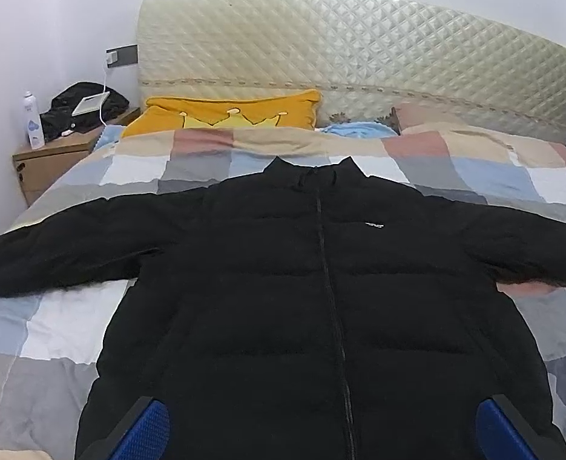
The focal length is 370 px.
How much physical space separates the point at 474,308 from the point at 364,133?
2.660 feet

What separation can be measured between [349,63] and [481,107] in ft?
1.703

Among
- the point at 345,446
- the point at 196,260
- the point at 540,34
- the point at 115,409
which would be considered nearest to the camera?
the point at 345,446

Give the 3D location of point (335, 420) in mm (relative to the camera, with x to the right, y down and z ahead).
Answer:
(47, 181, 320)

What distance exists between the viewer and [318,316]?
1.479ft

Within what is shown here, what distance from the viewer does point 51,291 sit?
563mm

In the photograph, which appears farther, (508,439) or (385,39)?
(385,39)

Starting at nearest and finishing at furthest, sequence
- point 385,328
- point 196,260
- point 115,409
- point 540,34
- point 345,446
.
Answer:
point 345,446
point 115,409
point 385,328
point 196,260
point 540,34

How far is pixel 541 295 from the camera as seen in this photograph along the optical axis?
558 millimetres

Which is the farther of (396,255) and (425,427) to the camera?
(396,255)

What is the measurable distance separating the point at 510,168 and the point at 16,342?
4.165ft

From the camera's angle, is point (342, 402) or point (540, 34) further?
point (540, 34)

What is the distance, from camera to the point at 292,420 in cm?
31.9

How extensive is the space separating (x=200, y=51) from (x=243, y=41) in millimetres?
165

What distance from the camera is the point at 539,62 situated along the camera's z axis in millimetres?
1082

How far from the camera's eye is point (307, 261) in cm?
57.0

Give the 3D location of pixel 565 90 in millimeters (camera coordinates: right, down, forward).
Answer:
(1095, -626, 1108)

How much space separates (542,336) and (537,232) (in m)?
0.246

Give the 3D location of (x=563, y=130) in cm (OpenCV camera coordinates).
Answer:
(113.8, -47.5, 119.4)

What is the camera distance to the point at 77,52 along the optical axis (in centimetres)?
137.4

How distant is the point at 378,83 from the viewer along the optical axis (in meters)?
1.252

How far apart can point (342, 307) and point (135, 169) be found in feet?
2.412

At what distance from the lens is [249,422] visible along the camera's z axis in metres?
0.318
